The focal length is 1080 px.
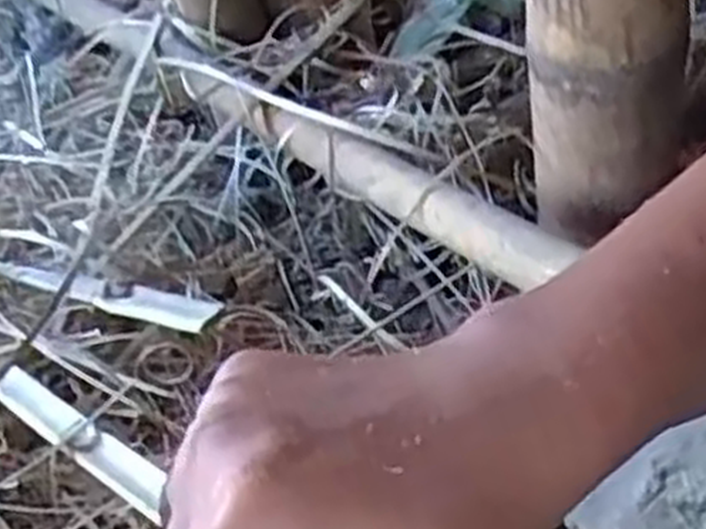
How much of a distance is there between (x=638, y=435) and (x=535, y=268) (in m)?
0.395

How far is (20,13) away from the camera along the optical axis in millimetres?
1415

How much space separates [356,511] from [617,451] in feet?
0.263

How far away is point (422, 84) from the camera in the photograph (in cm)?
94.4

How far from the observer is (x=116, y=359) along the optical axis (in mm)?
712

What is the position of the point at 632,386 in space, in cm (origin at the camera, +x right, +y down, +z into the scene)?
(7.1, 3.1, 27.0)

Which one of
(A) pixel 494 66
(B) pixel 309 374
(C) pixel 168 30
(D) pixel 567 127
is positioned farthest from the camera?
(C) pixel 168 30

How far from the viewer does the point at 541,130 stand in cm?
71.8

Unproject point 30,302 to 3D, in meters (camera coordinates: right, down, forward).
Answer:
(-0.218, 0.026, 0.741)

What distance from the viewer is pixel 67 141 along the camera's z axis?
43.34 inches

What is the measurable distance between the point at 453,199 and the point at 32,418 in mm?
302

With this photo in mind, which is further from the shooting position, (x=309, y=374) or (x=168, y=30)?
(x=168, y=30)

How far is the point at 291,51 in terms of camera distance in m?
0.977

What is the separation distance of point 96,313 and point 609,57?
1.212ft

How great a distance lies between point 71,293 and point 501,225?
0.958ft

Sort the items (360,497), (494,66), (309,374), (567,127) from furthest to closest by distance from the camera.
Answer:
(494,66) → (567,127) → (309,374) → (360,497)

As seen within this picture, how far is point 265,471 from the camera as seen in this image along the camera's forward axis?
22.3 cm

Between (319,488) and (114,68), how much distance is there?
1036 millimetres

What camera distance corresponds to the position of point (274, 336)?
2.578 feet

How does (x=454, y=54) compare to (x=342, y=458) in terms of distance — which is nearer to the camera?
(x=342, y=458)

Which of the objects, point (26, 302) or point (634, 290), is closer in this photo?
point (634, 290)

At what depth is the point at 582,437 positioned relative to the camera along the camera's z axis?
10.31 inches

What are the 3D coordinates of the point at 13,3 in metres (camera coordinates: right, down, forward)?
(-0.432, -0.331, 1.419)
